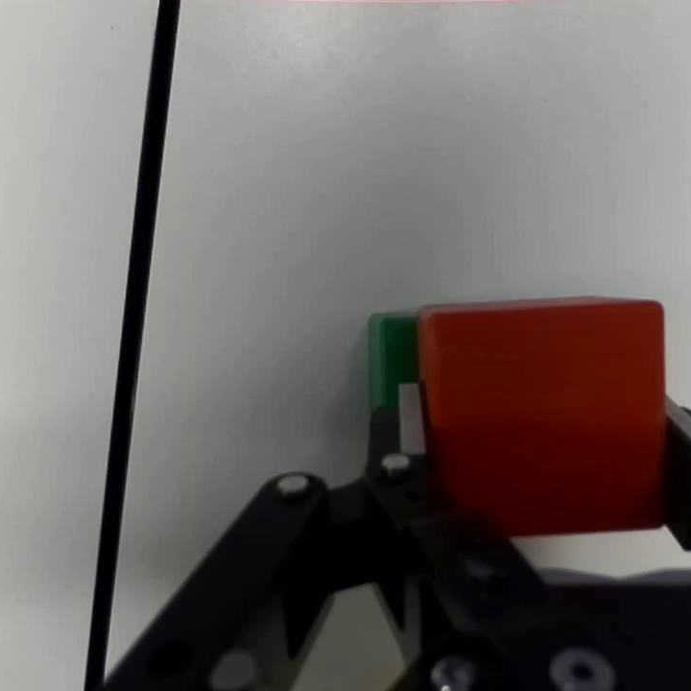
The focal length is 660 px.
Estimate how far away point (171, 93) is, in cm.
23.1
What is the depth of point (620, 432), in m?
0.144
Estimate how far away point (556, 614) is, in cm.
8.0
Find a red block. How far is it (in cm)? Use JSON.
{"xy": [546, 384], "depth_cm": 14.3}
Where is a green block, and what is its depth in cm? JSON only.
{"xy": [392, 355], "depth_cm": 19.6}
